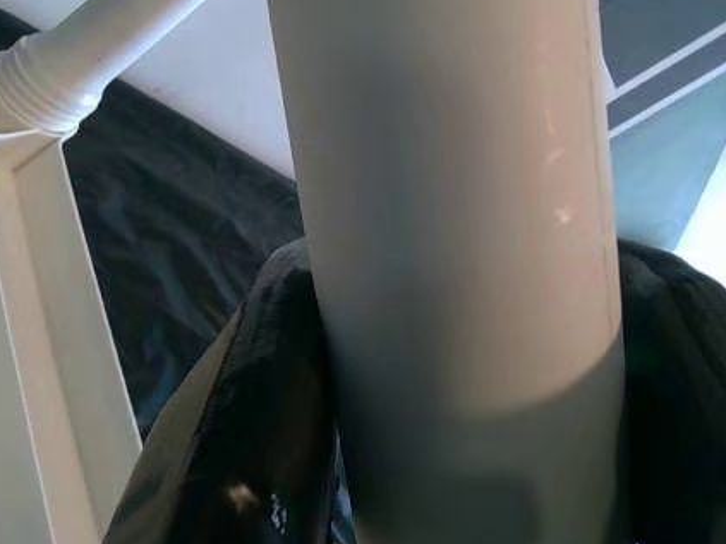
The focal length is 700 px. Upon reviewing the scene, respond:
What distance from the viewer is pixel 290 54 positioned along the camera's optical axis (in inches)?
2.67

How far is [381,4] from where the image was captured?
0.059 meters

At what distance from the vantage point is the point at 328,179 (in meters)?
0.068

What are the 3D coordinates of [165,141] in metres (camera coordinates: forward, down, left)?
(0.650, -0.121, 0.182)

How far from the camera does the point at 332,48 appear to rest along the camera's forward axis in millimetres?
63

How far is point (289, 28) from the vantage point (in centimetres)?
6.7

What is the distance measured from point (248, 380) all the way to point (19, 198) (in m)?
0.386

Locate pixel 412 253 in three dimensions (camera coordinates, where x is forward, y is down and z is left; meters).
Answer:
(0.063, -0.002, -0.005)

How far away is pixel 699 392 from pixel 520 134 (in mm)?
27

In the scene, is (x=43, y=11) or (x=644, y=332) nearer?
(x=644, y=332)

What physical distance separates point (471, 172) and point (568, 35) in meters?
0.016

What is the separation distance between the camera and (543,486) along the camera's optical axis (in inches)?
2.67

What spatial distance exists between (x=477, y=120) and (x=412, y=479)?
36 mm

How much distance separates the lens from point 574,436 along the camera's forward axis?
67mm

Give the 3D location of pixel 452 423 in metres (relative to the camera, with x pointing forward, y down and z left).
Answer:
(0.067, 0.014, -0.008)

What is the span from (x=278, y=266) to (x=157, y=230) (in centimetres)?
53.3

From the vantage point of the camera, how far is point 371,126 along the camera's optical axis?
2.45 inches

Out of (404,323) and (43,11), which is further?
(43,11)

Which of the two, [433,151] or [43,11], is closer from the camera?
[433,151]

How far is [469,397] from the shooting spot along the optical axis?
66mm
